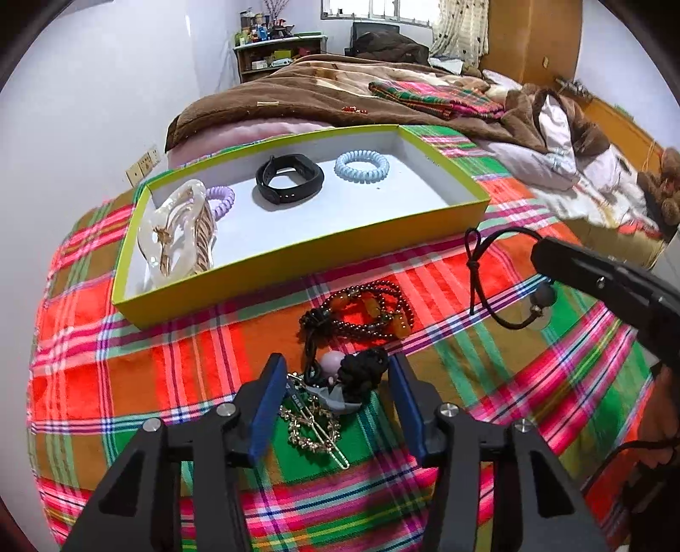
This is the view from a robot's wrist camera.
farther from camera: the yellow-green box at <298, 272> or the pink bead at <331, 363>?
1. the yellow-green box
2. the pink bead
1
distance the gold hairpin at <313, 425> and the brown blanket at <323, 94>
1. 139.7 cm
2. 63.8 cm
2
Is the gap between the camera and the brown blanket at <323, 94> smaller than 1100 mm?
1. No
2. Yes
2
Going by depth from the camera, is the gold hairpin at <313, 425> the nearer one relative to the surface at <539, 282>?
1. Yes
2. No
1
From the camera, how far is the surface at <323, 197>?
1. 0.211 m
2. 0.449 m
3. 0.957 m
1
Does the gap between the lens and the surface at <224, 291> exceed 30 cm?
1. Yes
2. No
2
